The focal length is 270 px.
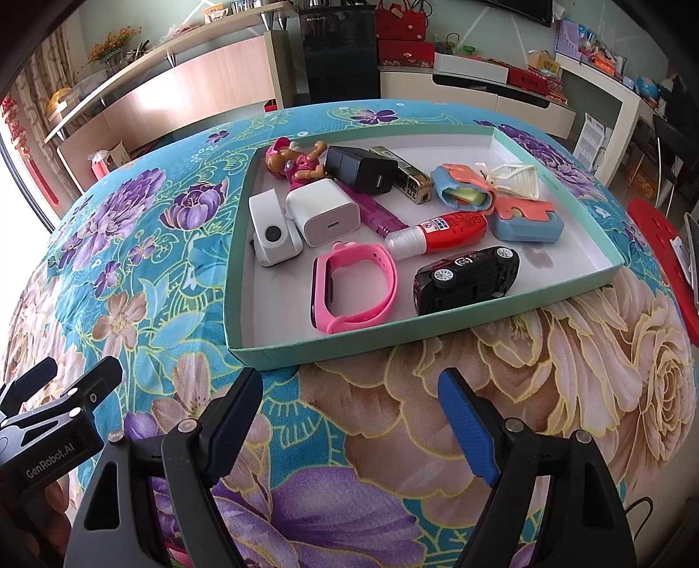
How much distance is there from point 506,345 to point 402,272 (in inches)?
3.19

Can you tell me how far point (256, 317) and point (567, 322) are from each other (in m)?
0.210

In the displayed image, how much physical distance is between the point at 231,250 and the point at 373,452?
0.478 feet

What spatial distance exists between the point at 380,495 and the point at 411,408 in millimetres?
48

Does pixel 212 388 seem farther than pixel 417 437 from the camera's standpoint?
Yes

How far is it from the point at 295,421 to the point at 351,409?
1.17 inches

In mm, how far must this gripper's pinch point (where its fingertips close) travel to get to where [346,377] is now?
11

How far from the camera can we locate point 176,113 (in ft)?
3.315

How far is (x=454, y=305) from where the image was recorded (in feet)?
0.451

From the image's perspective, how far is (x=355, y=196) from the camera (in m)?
0.202

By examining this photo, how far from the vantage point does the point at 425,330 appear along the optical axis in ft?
0.443

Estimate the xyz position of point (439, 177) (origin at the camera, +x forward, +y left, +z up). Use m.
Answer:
(0.187, -0.072, 0.098)

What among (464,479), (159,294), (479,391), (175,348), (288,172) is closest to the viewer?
(464,479)

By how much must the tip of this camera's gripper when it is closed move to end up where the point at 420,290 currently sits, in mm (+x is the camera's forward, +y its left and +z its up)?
(2, -35, 41)

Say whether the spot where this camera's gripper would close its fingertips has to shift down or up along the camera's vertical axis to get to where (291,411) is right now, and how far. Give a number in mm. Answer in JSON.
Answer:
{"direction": "down", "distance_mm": 22}

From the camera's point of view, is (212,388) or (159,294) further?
(159,294)

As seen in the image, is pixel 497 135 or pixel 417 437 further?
pixel 497 135

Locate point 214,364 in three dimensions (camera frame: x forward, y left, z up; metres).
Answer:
(0.147, 0.083, -0.039)

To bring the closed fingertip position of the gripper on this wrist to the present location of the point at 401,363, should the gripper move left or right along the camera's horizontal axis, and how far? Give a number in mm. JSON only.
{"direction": "right", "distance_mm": 28}

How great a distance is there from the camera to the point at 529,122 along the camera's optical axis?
1.050m

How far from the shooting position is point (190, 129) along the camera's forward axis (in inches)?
49.29

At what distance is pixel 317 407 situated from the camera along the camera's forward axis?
0.429 feet

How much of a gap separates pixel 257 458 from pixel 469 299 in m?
0.143

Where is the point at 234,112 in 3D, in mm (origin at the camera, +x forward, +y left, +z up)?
(1224, 692, 1139)

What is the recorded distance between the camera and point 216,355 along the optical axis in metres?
0.150

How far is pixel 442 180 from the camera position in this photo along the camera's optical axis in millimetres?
179

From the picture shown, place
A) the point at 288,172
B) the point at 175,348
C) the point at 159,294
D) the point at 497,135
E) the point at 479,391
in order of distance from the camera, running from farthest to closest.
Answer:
the point at 497,135, the point at 288,172, the point at 159,294, the point at 175,348, the point at 479,391
